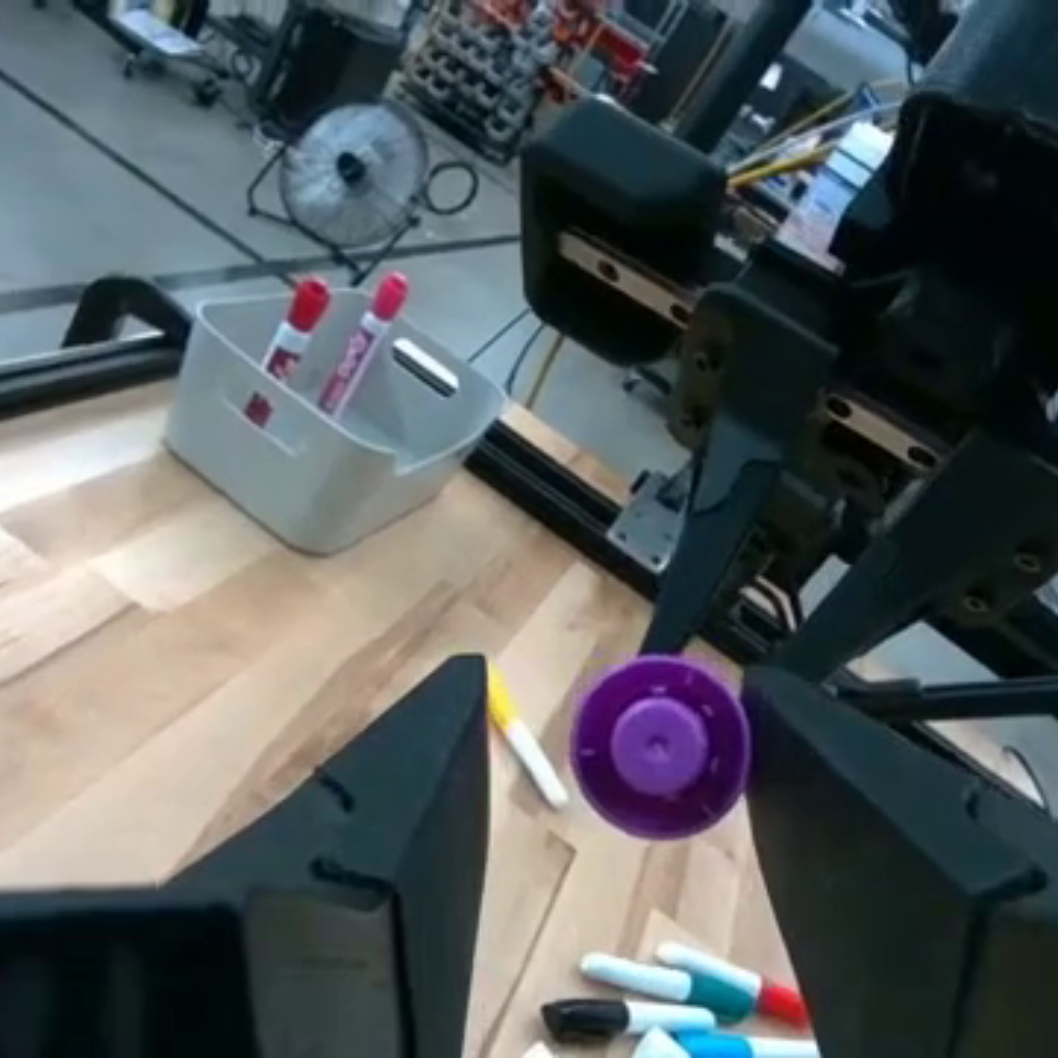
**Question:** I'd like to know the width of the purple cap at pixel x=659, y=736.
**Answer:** 18 mm

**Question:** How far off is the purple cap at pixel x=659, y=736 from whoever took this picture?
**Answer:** 93 mm

